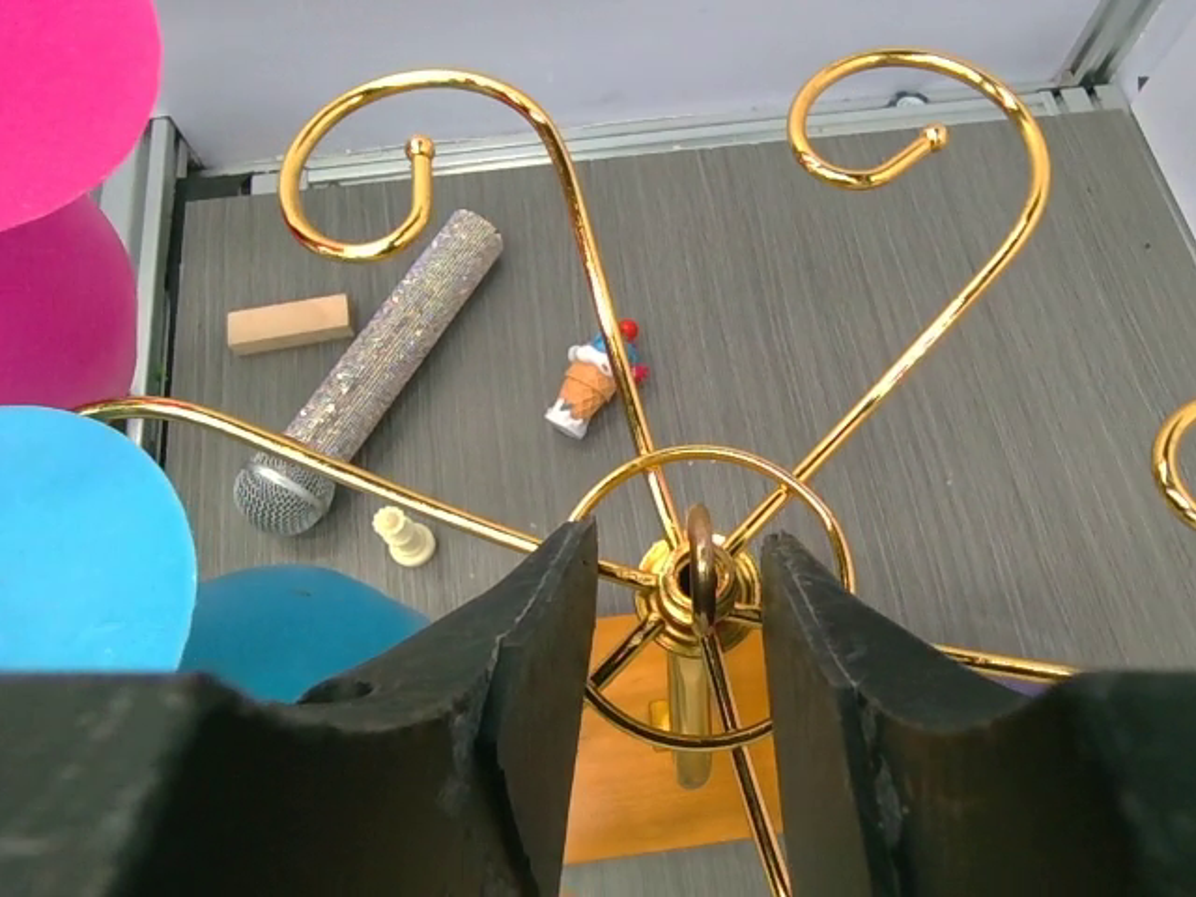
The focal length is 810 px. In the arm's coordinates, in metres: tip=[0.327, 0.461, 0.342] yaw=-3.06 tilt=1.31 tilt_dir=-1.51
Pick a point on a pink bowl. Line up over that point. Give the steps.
Pink bowl: at (19, 298)
Where the gripper would land: (672, 560)
Gap right in the image ≈ -0.137 m
Gap up in the image ≈ 0.050 m
Image right, in the arm's axes = (cos(yaw), sin(yaw)) = (cos(-3.06), sin(-3.06)) = (-0.997, -0.082)
Image up, in the arm's axes = (-sin(yaw), cos(yaw)) = (0.082, -0.997)
Move = gap right × image right + gap up × image up = -0.137 × (-0.997, -0.082) + 0.050 × (0.082, -0.997) = (0.141, -0.039) m
New position = tip + move = (0.327, 0.461) + (0.141, -0.039) = (0.468, 0.422) m
Length of the move = √(0.141² + (-0.039)²) = 0.146 m
Lined up to begin with (within 0.02 m)? 0.146 ≥ 0.02, so no
